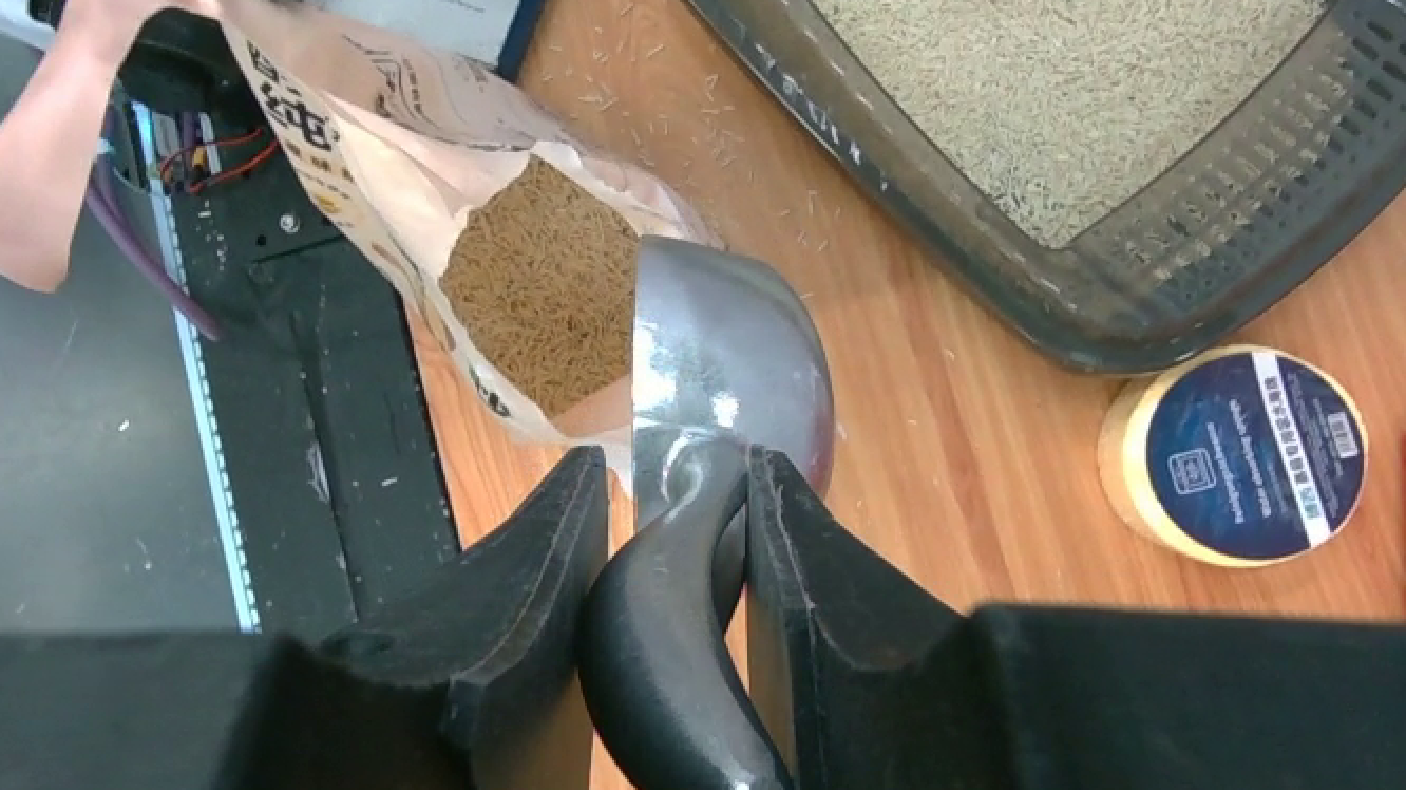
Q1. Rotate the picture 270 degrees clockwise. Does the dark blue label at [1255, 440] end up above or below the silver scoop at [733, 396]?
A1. above

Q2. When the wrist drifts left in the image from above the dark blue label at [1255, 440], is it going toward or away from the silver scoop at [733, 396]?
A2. toward

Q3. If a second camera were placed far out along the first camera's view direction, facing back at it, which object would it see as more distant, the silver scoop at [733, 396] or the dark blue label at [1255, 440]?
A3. the silver scoop

